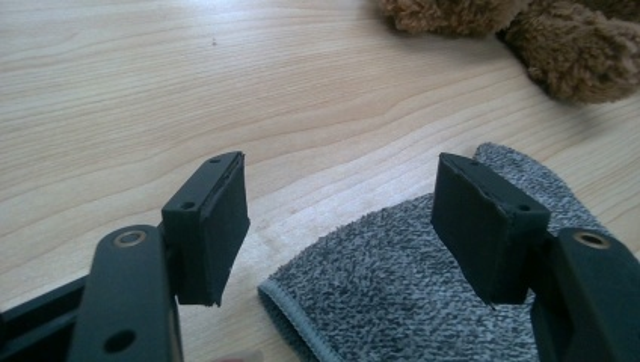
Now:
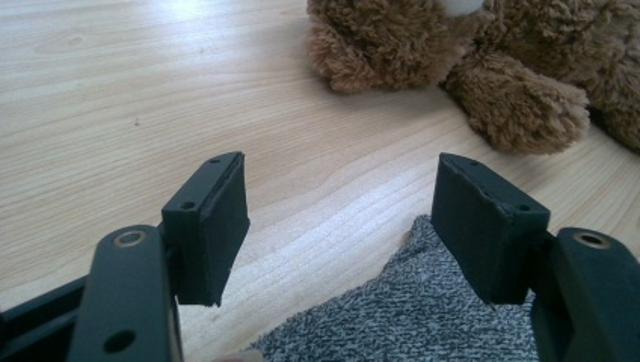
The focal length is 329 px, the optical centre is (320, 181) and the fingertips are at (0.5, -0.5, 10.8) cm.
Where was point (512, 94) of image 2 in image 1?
[580, 38]
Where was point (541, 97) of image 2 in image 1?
[615, 37]
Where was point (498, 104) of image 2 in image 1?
[564, 50]
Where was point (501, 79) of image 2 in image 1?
[569, 25]
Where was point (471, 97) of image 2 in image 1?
[533, 45]
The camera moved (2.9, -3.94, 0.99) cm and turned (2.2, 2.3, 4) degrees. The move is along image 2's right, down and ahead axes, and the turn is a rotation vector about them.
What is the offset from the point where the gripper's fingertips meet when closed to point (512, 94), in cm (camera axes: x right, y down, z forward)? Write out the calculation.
In image 1: (580, 38)
Lens distortion: small
With the camera's turn undone = (580, 38) rotated by (-2.2, -2.3, -4) degrees = (546, 40)
Parallax in y = 40 - 94 = -54 px
Pixels from centre = 40 - 181 = -141 px
Depth = (focal length × move down - pixels from centre × move ahead) / parallax = (329 × (-3.94) - (-141) × 0.99) / (-54) = (-1296.26 - (-139.59)) / (-54) = -1156.67 / (-54) = 21.4 cm
Right of the camera ≈ 12.6 cm
Down from the camera ≈ -5.8 cm
Offset = (right, down, depth) - fingertips = (12.6, -5.8, 21.4) - (0.5, -0.5, 10.8) = (12.1, -5.3, 10.6) cm
Between the fingers? no
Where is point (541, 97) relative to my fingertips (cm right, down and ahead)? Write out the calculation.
In image 1: (615, 37)
Lens distortion: small
With the camera's turn undone = (615, 37) rotated by (-2.2, -2.3, -4) degrees = (578, 38)
Parallax in y = 38 - 97 = -59 px
Pixels from centre = 38 - 181 = -143 px
Depth = (focal length × move down - pixels from centre × move ahead) / parallax = (329 × (-3.94) - (-143) × 0.99) / (-59) = (-1296.26 - (-141.57)) / (-59) = -1154.69 / (-59) = 19.6 cm
Right of the camera ≈ 13.3 cm
Down from the camera ≈ -5.1 cm
Offset = (right, down, depth) - fingertips = (13.3, -5.1, 19.6) - (0.5, -0.5, 10.8) = (12.8, -4.6, 8.8) cm
Between the fingers? no
